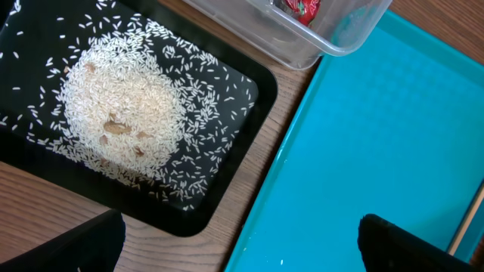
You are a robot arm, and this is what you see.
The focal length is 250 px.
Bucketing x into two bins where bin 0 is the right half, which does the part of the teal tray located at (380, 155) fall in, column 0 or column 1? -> column 0
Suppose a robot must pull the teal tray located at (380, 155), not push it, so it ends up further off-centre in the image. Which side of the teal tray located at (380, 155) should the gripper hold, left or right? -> right
